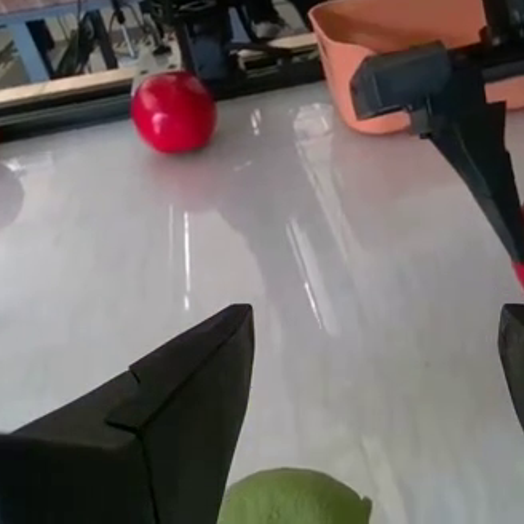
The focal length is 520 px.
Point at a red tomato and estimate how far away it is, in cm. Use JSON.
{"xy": [174, 106], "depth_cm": 40.7}
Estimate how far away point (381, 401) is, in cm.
22.4
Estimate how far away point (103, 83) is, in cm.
55.8
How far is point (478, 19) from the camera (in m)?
0.48
